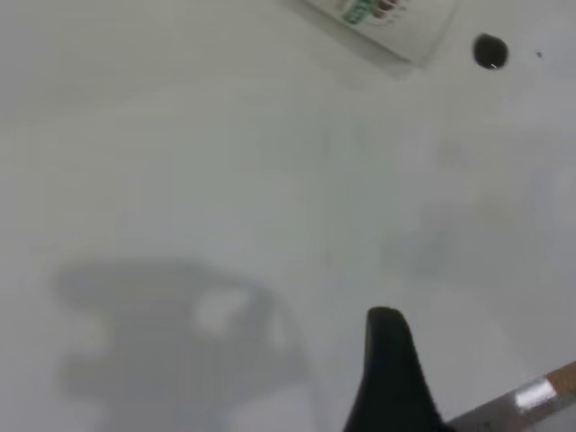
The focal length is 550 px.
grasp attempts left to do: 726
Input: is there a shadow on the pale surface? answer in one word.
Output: yes
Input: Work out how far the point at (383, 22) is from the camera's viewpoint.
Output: 37.5 cm.
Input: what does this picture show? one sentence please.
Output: it's a slightly blurry close view of a mostly bare pale surface, with a partly visible white printed item at the top and a dark gripper-like tip at the bottom.
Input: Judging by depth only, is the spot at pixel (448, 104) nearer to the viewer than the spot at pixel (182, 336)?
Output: No.
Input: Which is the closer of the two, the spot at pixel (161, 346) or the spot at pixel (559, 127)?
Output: The spot at pixel (161, 346).
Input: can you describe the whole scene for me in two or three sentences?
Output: a pale, whitish surface fills most of the view, with a soft shadow at the lower left. at the top there's part of a white item with green and brown printing, next to a small dark round spot. a dark finger-like shape pokes up from the bottom edge, and a shiny brown and silvery long thing sits in the lower right corner.
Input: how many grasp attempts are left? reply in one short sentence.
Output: there are 726 grasp attempts left.
